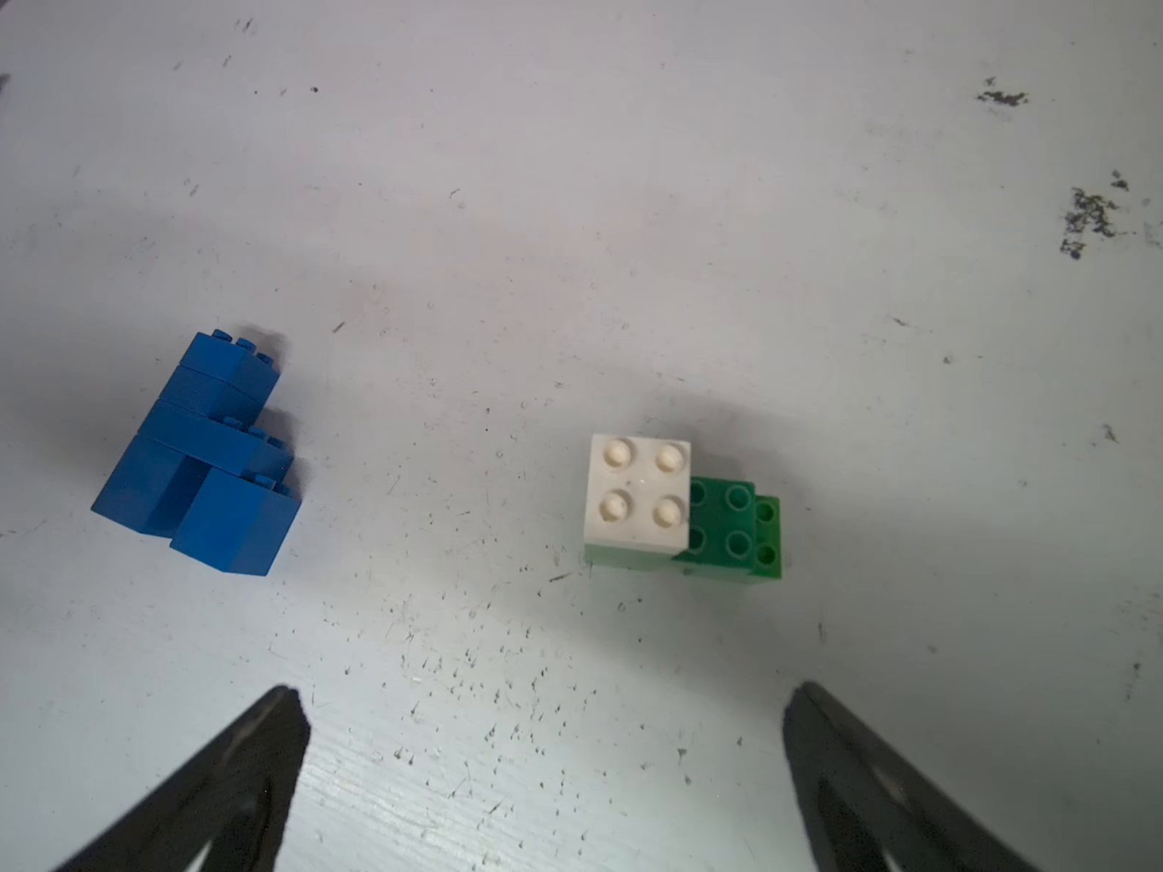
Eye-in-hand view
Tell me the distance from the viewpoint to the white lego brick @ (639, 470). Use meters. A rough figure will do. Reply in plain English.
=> The depth of the white lego brick @ (639, 470) is 0.16m.
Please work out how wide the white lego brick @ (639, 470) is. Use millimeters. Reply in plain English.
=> In reality, the white lego brick @ (639, 470) is 31mm wide.
